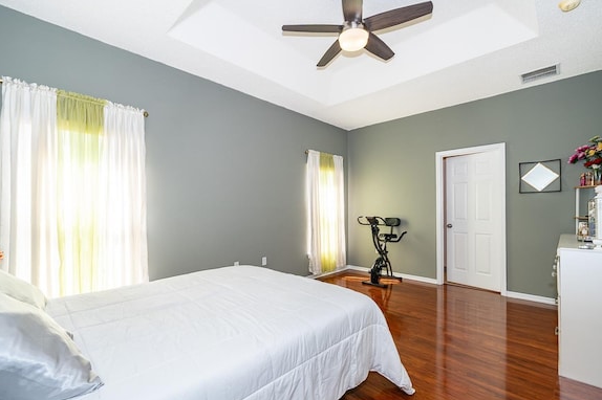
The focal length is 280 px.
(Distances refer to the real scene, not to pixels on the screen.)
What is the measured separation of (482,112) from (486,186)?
1.11m

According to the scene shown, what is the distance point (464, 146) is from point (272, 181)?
3025 mm

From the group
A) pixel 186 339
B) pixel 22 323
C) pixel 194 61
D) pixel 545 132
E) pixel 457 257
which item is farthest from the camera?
pixel 457 257

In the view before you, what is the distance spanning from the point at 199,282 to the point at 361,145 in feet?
14.1

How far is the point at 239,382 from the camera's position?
1.07 metres

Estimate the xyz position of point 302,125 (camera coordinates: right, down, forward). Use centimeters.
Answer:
(2, -129, 479)

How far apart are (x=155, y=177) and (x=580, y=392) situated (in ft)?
13.2

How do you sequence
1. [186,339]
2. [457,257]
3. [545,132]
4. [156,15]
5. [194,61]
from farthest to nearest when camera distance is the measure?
[457,257] → [545,132] → [194,61] → [156,15] → [186,339]

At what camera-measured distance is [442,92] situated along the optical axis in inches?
154

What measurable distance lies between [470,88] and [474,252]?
2450mm

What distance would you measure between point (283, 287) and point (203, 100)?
2640 millimetres

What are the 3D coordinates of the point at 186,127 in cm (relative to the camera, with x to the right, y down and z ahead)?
(-138, -87, 332)

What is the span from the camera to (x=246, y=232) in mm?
3916

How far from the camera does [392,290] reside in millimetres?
4161

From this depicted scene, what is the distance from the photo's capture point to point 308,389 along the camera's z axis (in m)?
1.34

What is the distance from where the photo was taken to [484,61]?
307cm

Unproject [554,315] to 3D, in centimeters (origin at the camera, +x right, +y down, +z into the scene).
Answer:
(291, 134, 315)

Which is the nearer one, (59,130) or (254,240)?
(59,130)

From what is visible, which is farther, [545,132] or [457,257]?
[457,257]

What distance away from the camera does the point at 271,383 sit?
3.87ft

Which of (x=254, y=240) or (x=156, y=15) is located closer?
(x=156, y=15)

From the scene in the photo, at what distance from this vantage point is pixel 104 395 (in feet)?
2.90

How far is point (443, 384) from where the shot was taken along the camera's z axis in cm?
193
